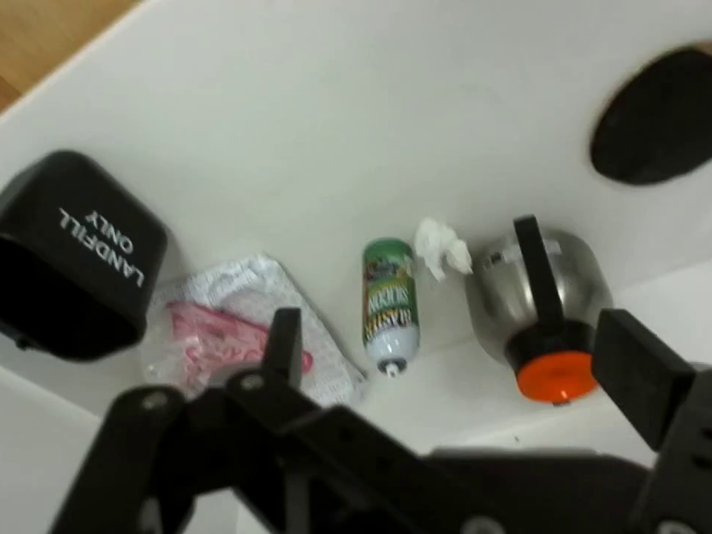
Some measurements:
Q1. Please report the distance between the lens and the spot at (420, 34). Use centimetres. Format: JSON
A1. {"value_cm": 52.6}

Q2. Please report the distance between the lens and the spot at (262, 38). Use centimetres. Format: JSON
A2. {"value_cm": 52.6}

Q3. Please report the distance between the lens and the spot at (317, 325). Use centimetres. Format: JSON
A3. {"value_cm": 78.8}

Q4. Please report the distance between the lens and the spot at (656, 270). Use centimetres. Format: JSON
A4. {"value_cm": 77.0}

